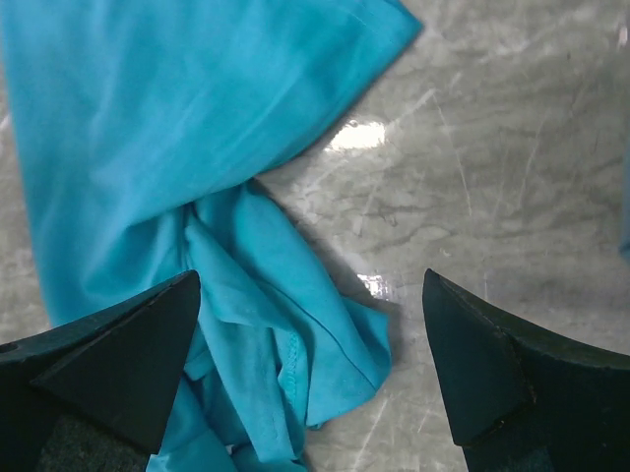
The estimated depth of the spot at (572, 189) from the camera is 186 mm.
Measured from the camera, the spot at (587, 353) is 73 mm away.
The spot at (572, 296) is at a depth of 192 mm.
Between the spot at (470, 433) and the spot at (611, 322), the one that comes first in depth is the spot at (470, 433).
